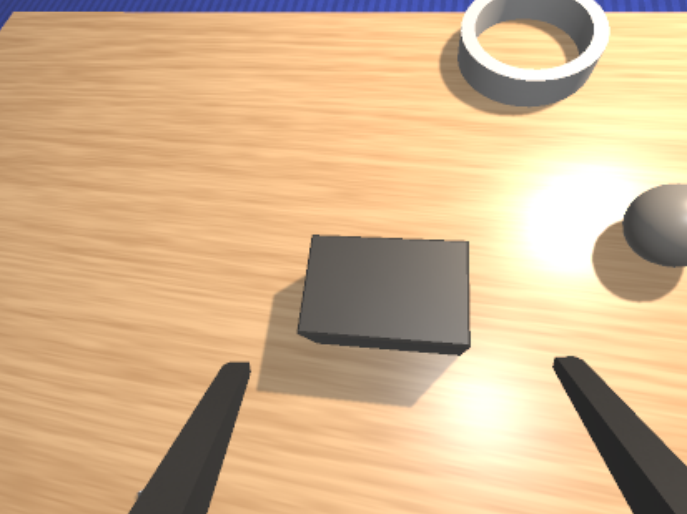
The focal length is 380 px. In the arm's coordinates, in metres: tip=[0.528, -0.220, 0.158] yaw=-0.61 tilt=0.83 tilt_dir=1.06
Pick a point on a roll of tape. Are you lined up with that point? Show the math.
Roll of tape: at (539, 7)
Spot straight below the gripper: (407, 376)
Error right in the picture: about 0.114 m
Error up in the picture: about 0.252 m
Picture right, in the arm's axes = (cos(yaw), sin(yaw)) = (cos(-0.61), sin(-0.61)) = (0.820, -0.573)
Picture up, in the arm's axes = (-sin(yaw), cos(yaw)) = (0.573, 0.820)
Move = error right * picture right + error up * picture up = 0.114 * (0.820, -0.573) + 0.252 * (0.573, 0.820) = (0.238, 0.141) m
New position = tip + move = (0.528, -0.220) + (0.238, 0.141) = (0.766, -0.079) m
Length of the move = sqrt(0.238^2 + 0.141^2) = 0.277 m
Lined up (within 0.02 m)? 0.277 >= 0.02, so no
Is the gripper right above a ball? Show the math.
Ball: at (676, 225)
Spot straight below the gripper: (407, 376)
Error right in the picture: about 0.130 m
Error up in the picture: about 0.062 m
Picture right, in the arm's axes = (cos(yaw), sin(yaw)) = (cos(-0.61), sin(-0.61)) = (0.820, -0.573)
Picture up, in the arm's axes = (-sin(yaw), cos(yaw)) = (0.573, 0.820)
Move = error right * picture right + error up * picture up = 0.130 * (0.820, -0.573) + 0.062 * (0.573, 0.820) = (0.142, -0.024) m
New position = tip + move = (0.528, -0.220) + (0.142, -0.024) = (0.670, -0.244) m
Length of the move = sqrt(0.142^2 + (-0.024)^2) = 0.144 m
Lined up (within 0.02 m)? 0.144 >= 0.02, so no
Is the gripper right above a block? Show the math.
Block: at (388, 293)
Spot straight below the gripper: (407, 376)
Error right in the picture: about -0.006 m
Error up in the picture: about 0.035 m
Picture right, in the arm's axes = (cos(yaw), sin(yaw)) = (cos(-0.61), sin(-0.61)) = (0.820, -0.573)
Picture up, in the arm's axes = (-sin(yaw), cos(yaw)) = (0.573, 0.820)
Move = error right * picture right + error up * picture up = -0.006 * (0.820, -0.573) + 0.035 * (0.573, 0.820) = (0.015, 0.032) m
New position = tip + move = (0.528, -0.220) + (0.015, 0.032) = (0.543, -0.188) m
Length of the move = sqrt(0.015^2 + 0.032^2) = 0.035 m
Lined up (within 0.02 m)? 0.035 >= 0.02, so no
